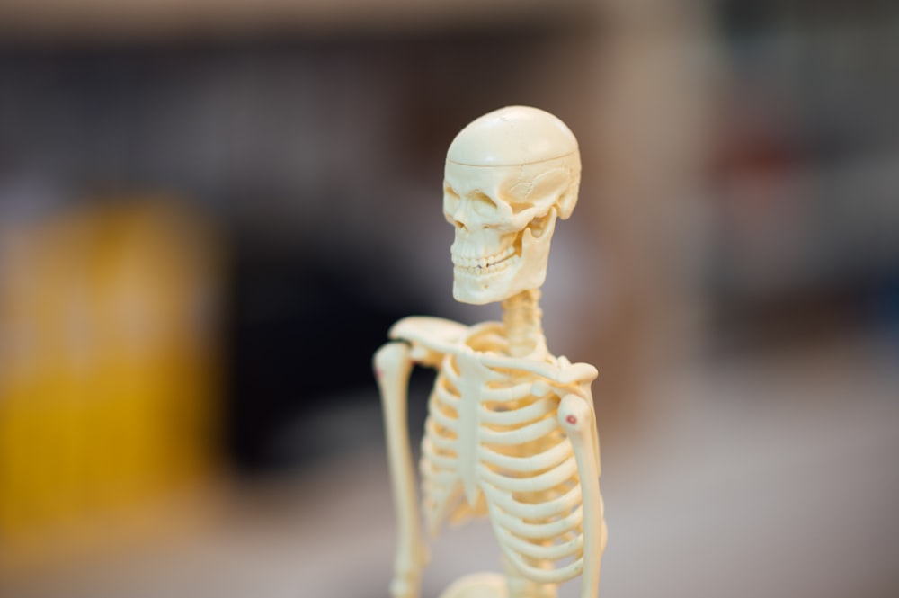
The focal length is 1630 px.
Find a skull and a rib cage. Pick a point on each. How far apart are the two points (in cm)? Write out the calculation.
Skull: pixel (508, 200), depth ≈ 58.5 cm
Rib cage: pixel (507, 471), depth ≈ 62.1 cm
Gap across the image ≈ 10.2 cm
Depth gap = 62.1 - 58.5 = 3.6 cm
Total distance = √(gap across the image² + depth gap²) = √(10.2² + 3.6²) = 10.8 cm
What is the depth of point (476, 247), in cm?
59.3
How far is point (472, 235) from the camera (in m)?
0.595
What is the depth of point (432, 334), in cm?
64.1
